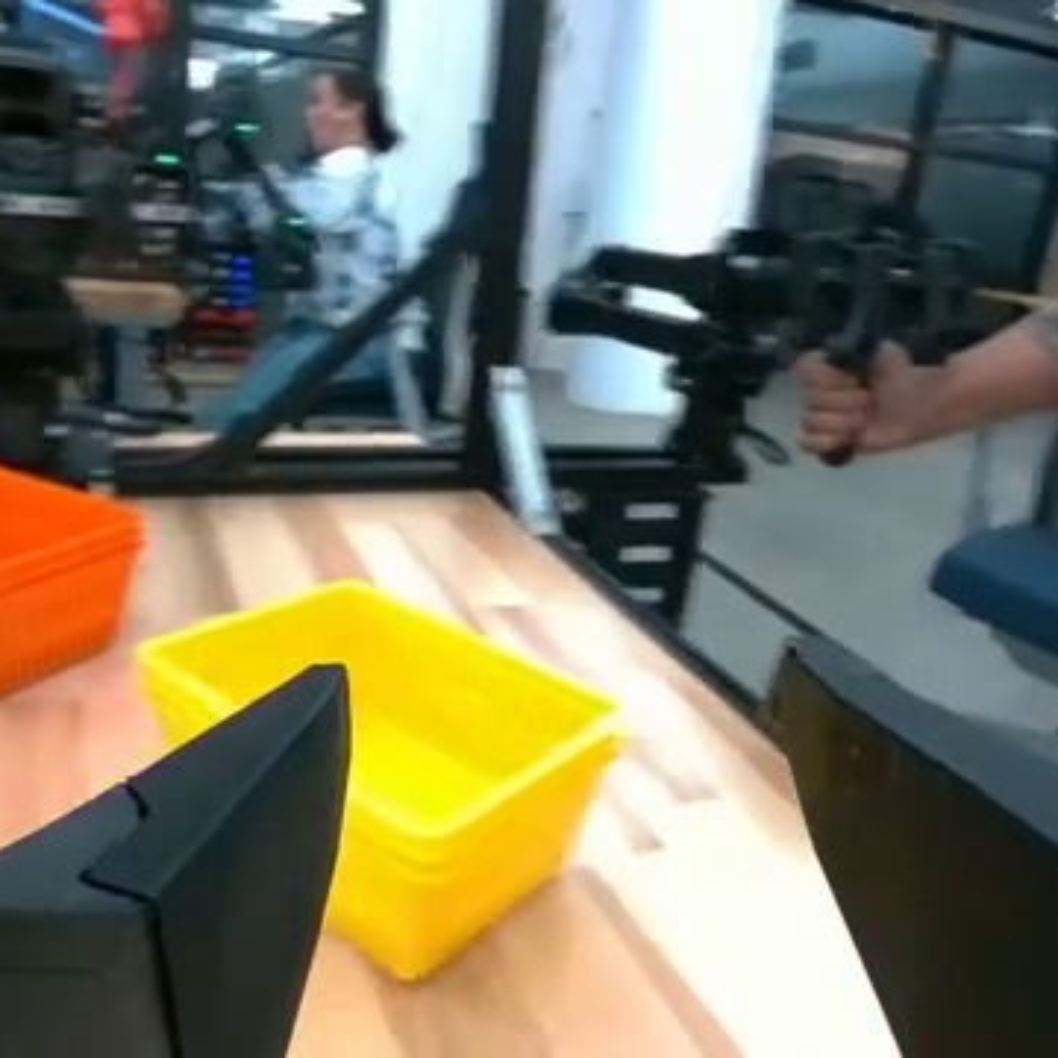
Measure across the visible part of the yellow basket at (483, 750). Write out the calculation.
Actual size ≈ 15.1 cm
Edge pixels: (283, 602), (534, 886)
Size in pixels = √((534 − 283)² + (886 − 602)²) = 379 px
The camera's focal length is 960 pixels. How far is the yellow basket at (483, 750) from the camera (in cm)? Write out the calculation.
Depth = focal length × actual size ÷ size in pixels = 960 × 15.1 ÷ 379 = 38.2 cm
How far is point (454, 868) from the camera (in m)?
0.293
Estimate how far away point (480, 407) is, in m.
0.828
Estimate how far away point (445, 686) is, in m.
0.404
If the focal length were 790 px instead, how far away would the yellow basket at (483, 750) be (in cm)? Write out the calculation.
Depth = focal length × actual size ÷ size in pixels = 790 × 15.1 ÷ 379 = 31.5 cm
